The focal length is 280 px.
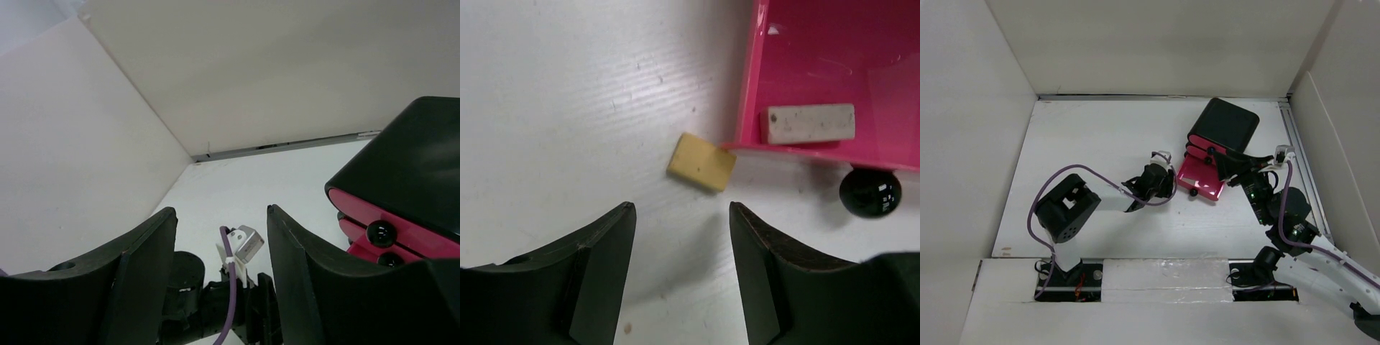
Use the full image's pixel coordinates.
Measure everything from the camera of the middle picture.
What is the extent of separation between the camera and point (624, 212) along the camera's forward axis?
0.127 metres

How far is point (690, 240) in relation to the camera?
0.158 m

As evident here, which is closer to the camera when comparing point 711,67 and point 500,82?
point 500,82

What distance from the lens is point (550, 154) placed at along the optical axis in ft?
0.467

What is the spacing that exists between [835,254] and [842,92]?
103 millimetres

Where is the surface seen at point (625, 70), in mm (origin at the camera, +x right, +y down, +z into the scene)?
(-36, -57, 151)

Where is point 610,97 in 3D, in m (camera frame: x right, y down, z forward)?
(-0.043, -0.042, 0.149)

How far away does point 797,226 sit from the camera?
17.3 cm

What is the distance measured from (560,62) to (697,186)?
97mm

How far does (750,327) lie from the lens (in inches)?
3.86

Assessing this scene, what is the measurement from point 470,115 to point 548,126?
1.38 inches

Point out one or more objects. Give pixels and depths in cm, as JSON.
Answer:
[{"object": "whitish speckled block", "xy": [809, 122], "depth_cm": 15.4}, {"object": "open pink drawer", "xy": [819, 57], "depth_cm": 17.4}, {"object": "small yellow block", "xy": [701, 163], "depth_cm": 14.8}]

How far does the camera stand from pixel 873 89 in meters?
0.182

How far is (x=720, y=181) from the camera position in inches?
5.93

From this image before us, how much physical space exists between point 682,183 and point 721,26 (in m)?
0.095

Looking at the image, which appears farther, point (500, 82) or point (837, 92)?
point (837, 92)

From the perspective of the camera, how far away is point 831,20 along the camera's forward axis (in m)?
0.175
